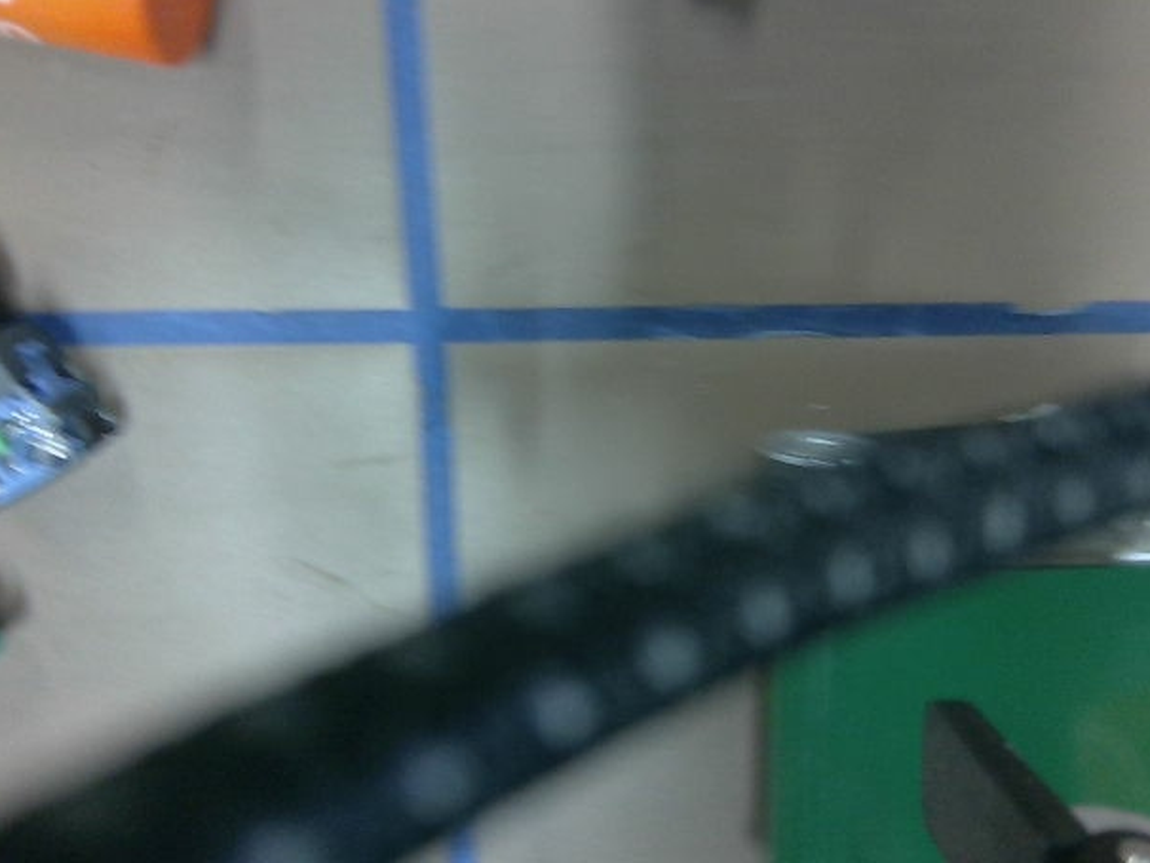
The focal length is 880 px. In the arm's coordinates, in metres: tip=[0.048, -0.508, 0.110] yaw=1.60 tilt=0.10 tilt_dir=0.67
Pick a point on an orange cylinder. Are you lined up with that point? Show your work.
Orange cylinder: at (109, 2)
Spot straight below the gripper: (597, 524)
Error right in the picture ≈ -0.110 m
Error up in the picture ≈ 0.141 m
Picture right, in the arm's axes = (cos(yaw), sin(yaw)) = (cos(1.60), sin(1.60)) = (-0.029, 1.000)
Picture up, in the arm's axes = (-sin(yaw), cos(yaw)) = (-1.000, -0.029)
Move = error right · picture right + error up · picture up = -0.110 · (-0.029, 1.000) + 0.141 · (-1.000, -0.029) = (-0.138, -0.114) m
Goal = tip + move = (0.048, -0.508) + (-0.138, -0.114) = (-0.090, -0.622) m
Length of the move = √((-0.138)² + (-0.114)²) = 0.179 m
Lined up (within 0.02 m)? 0.179 ≥ 0.02, so no
